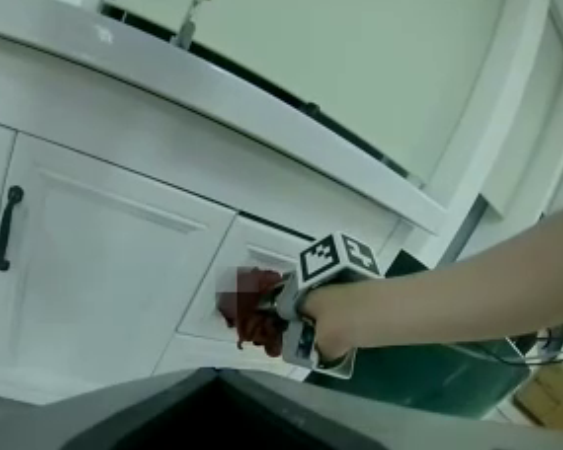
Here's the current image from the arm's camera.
Compare the depth of the spot at pixel <439, 233> and the cabinet at <68, 259>. Which is farther?
Answer:
The spot at pixel <439, 233>
What depth does the camera see the spot at pixel <46, 36> at in cm?
Answer:
Roughly 18.7 centimeters
Judging by depth only, is the spot at pixel <60, 125> nearer to the viewer than the spot at pixel <386, 156>?
Answer:
Yep
Where along the depth axis is the spot at pixel <407, 222>, counting from the camera in cm?
Answer:
Roughly 53.8 centimeters
Depth of the spot at pixel <352, 158> from the viewer in cm?
Answer:
Roughly 38.7 centimeters
